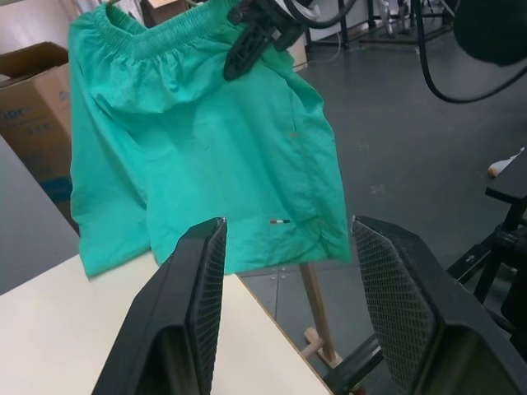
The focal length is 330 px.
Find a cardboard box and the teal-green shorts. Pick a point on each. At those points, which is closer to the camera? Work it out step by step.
Cardboard box: pixel (35, 114), depth ≈ 97.9 cm
Teal-green shorts: pixel (179, 147), depth ≈ 39.2 cm
Depths: 39.2 < 97.9
Closer: teal-green shorts
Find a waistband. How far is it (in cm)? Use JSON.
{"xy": [137, 41], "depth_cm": 33.2}
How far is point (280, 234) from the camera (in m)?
0.37
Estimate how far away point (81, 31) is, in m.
0.33
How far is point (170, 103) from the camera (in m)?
0.35
